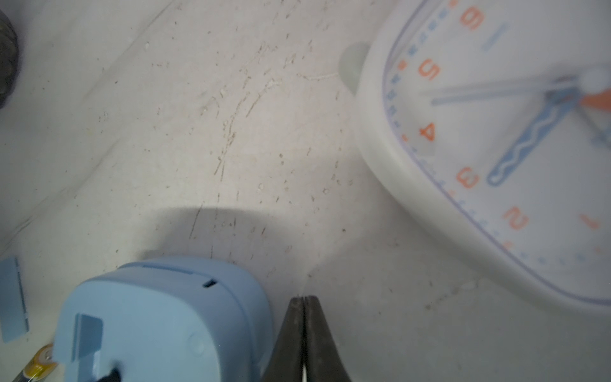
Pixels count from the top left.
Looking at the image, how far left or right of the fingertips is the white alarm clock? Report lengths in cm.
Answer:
Right: 5.0 cm.
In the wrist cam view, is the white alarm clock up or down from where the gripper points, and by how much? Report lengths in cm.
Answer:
Up: 8.3 cm.
